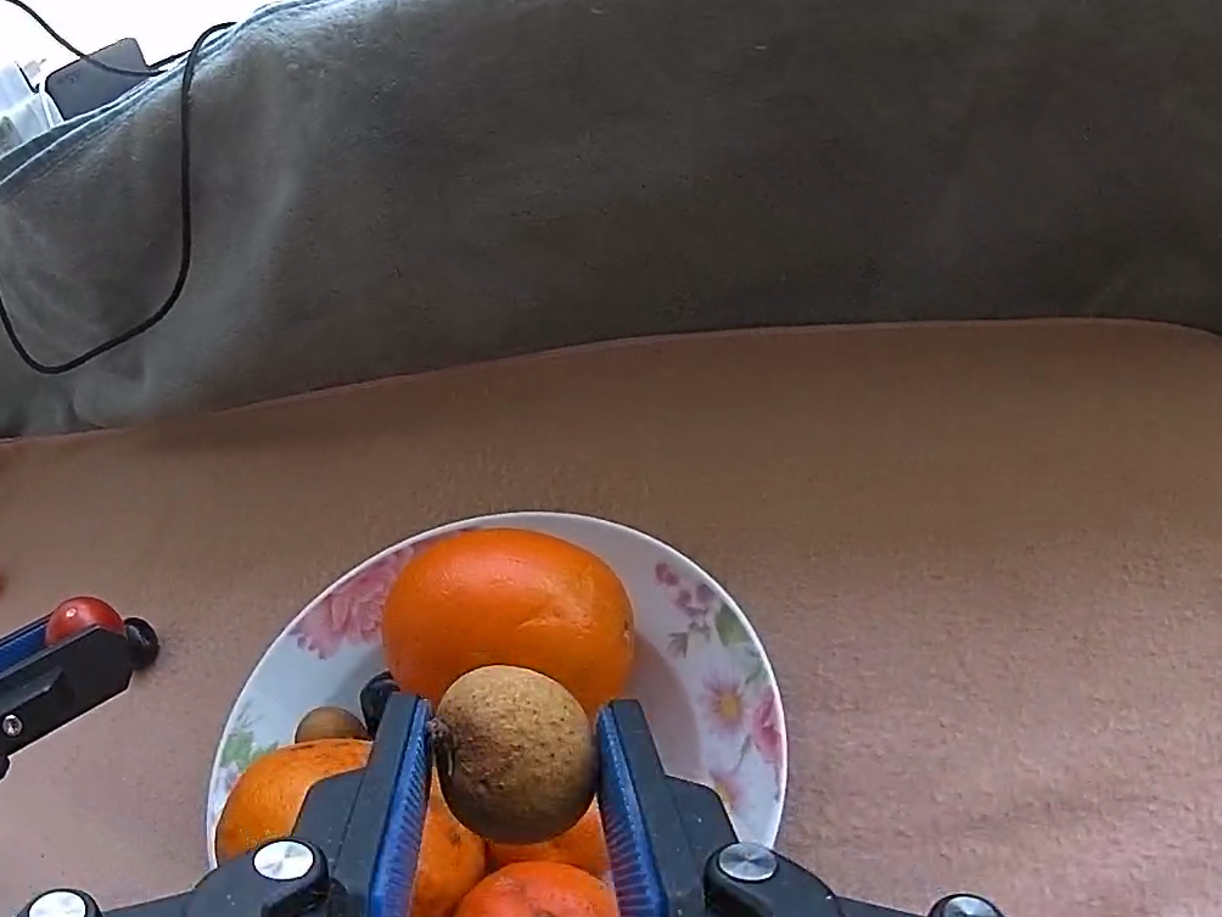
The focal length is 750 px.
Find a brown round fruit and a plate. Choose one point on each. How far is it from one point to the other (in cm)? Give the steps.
Brown round fruit: pixel (513, 754), depth ≈ 10.9 cm
Plate: pixel (726, 663), depth ≈ 20.4 cm
Offset in the image plane ≈ 6.1 cm
Depth offset = 20.4 - 10.9 = 9.5 cm
Straight-line distance = sqrt(offset in the image plane^2 + depth offset^2) = sqrt(6.1^2 + 9.5^2) = 11.3 cm
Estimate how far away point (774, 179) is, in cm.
24.2
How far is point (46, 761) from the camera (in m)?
0.299
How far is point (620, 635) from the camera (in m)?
0.200
